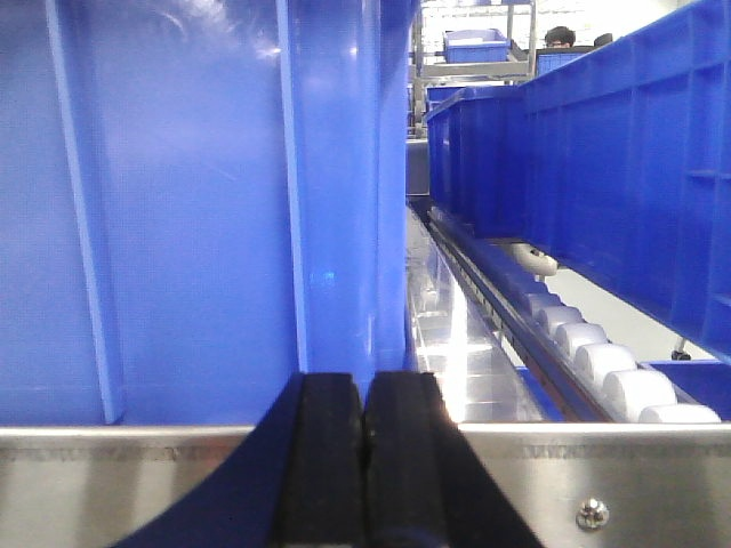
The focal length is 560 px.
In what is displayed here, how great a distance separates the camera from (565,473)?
19.1 cm

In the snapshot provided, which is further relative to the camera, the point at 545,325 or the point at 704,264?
the point at 545,325

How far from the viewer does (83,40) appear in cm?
17.2

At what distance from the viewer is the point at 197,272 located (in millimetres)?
198

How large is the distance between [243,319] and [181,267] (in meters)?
0.029

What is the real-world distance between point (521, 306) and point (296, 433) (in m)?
0.402

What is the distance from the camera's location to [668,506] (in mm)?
191

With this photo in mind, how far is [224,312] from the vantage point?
8.07 inches

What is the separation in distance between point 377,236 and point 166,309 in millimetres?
81

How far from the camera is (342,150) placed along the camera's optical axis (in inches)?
7.56

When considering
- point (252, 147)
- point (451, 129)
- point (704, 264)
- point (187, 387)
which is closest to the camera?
point (252, 147)

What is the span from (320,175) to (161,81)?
0.189 feet

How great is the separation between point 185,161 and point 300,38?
55 millimetres

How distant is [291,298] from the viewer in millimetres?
193

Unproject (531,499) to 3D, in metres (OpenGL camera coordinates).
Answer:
(0.061, -0.086, -0.192)

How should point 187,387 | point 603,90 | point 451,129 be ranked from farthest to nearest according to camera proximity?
point 451,129 → point 603,90 → point 187,387

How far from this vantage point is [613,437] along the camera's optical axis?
7.42 inches

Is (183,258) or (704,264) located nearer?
(183,258)

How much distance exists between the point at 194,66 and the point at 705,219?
0.237 m

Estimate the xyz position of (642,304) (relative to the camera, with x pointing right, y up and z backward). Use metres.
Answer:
(0.169, -0.033, -0.330)

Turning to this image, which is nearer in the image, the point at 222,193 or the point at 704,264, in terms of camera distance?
the point at 222,193

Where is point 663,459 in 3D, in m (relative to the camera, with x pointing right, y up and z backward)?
(0.105, -0.072, -0.191)

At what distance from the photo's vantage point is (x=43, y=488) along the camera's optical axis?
19.5 cm
